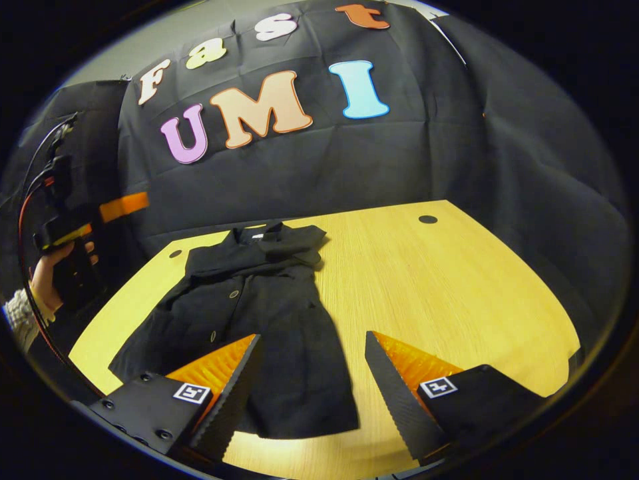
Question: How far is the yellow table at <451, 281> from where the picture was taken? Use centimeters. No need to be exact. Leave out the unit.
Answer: 32

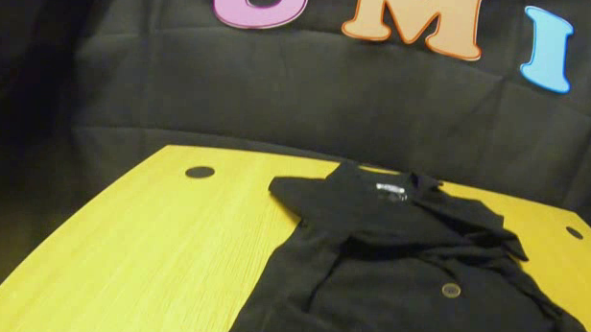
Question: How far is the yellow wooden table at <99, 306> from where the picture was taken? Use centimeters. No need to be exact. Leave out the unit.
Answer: 21

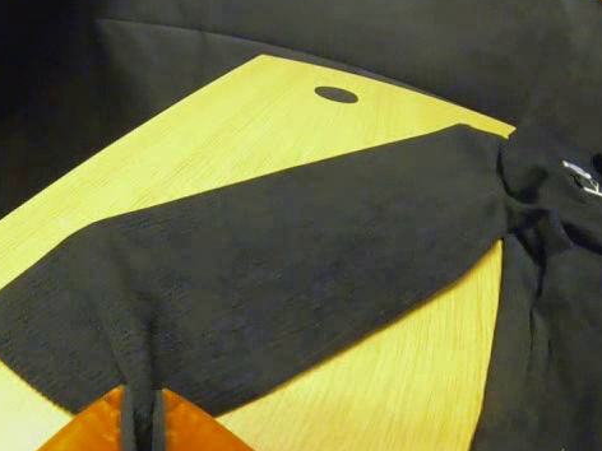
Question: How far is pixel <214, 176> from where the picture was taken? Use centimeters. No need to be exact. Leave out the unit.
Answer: 26

